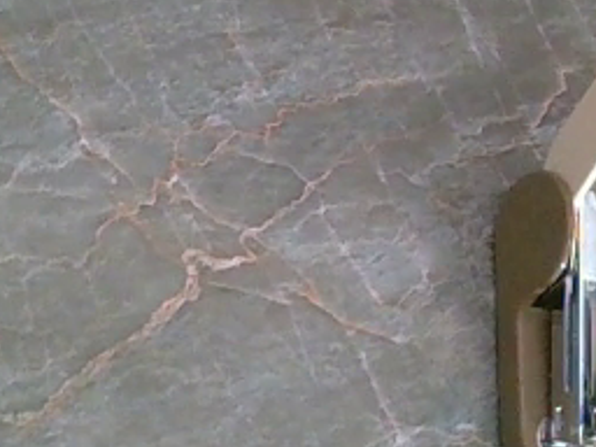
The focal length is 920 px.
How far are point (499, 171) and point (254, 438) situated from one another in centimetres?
8.3

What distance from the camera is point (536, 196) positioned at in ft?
0.615

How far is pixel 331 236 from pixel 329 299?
1.3cm

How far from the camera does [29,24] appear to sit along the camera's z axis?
17.4 centimetres

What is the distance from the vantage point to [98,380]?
0.162 m

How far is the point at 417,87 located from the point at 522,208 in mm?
36

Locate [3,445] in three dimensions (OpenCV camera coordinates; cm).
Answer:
(-4.8, 3.6, 15.4)

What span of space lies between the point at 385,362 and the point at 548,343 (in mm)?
35

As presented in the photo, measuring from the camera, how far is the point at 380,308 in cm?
18.6

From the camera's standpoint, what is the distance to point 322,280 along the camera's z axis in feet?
0.599

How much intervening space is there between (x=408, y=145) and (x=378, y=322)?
0.132 feet

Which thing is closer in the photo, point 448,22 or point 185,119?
point 185,119

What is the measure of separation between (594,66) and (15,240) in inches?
5.71

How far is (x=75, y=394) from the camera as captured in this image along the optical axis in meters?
0.160

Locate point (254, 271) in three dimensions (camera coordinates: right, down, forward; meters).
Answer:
(-0.008, 0.009, 0.178)

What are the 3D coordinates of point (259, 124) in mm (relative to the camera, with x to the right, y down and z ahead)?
(-8, -20, 186)

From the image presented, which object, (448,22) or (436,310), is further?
(448,22)

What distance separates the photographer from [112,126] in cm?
17.5

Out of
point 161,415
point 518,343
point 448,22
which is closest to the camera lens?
point 161,415

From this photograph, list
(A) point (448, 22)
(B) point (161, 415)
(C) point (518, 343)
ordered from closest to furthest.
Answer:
(B) point (161, 415) < (C) point (518, 343) < (A) point (448, 22)

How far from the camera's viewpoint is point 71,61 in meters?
0.175

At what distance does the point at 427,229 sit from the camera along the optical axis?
19.5 centimetres
